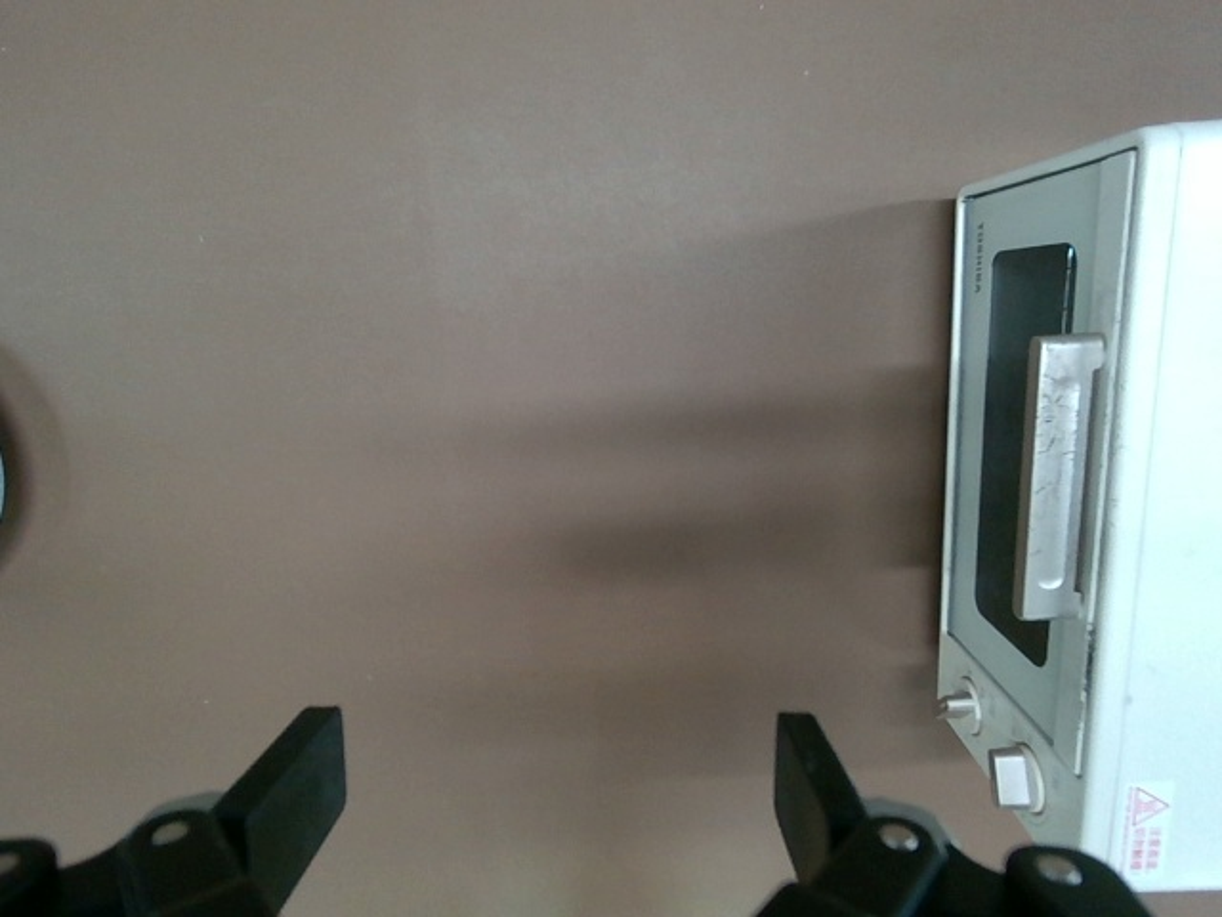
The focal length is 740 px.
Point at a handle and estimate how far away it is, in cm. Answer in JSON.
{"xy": [1062, 363], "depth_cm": 32.4}
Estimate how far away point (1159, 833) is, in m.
0.358
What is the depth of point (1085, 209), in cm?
33.2
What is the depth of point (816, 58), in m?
0.472
